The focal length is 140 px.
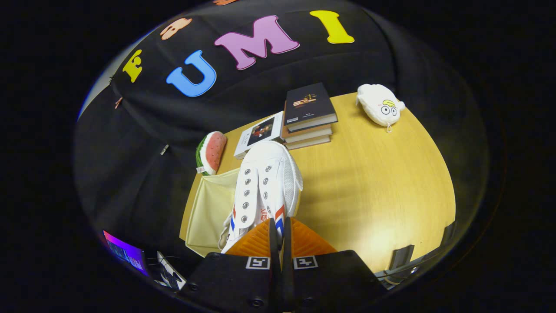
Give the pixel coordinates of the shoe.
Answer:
(265, 182)

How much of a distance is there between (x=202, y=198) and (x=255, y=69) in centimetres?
73.4

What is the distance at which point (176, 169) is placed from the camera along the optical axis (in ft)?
3.287

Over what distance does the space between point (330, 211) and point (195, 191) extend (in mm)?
773

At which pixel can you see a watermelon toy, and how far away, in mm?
[212,152], 698 mm

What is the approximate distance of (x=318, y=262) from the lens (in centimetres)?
6.0

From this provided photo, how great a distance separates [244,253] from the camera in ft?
0.254

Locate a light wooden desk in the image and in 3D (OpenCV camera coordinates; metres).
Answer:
[382, 182], at (0.275, 0.065, 0.316)

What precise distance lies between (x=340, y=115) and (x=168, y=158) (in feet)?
4.325

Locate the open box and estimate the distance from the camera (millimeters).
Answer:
(208, 213), 391 millimeters

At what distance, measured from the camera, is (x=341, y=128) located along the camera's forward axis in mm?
489

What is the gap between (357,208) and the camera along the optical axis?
1.036ft

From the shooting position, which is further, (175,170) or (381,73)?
(175,170)

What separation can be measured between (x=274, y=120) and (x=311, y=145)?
203 mm

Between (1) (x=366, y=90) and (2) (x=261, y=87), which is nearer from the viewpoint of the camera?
(1) (x=366, y=90)

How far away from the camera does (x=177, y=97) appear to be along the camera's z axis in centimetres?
67.2

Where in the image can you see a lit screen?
(125,253)

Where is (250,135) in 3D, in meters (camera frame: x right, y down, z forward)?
(-0.141, -0.138, 0.631)

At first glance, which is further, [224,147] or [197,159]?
[224,147]

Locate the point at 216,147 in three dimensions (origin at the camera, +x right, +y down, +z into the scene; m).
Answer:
(-0.357, -0.090, 0.724)

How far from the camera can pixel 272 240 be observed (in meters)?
0.096

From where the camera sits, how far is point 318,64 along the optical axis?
0.558 meters
